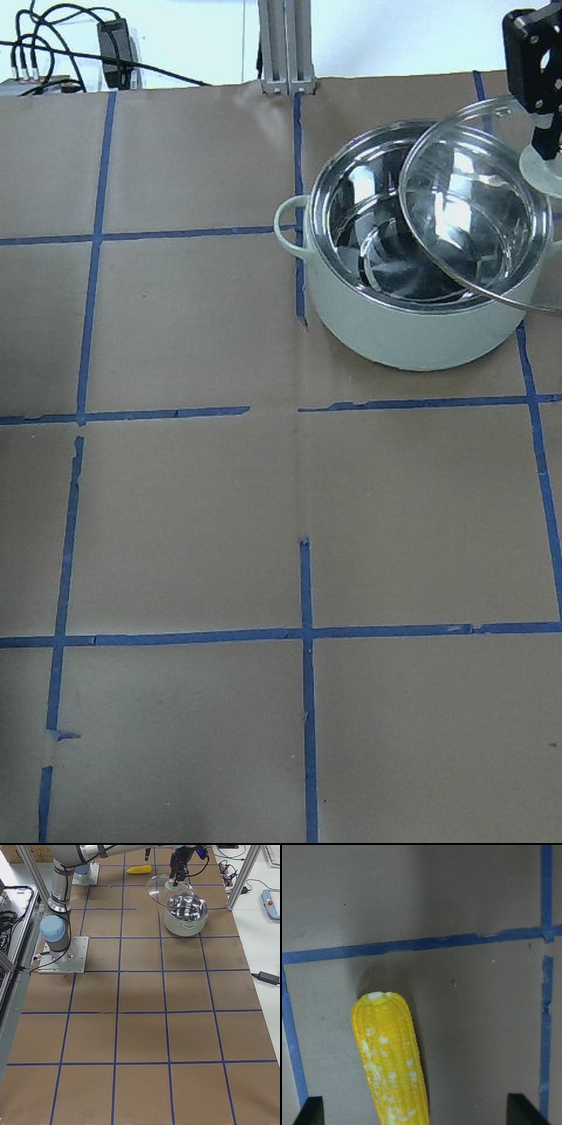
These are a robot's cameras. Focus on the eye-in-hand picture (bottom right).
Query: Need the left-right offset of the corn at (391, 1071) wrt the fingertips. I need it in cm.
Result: 1.1 left
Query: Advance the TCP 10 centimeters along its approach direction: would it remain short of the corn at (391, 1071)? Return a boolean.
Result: False
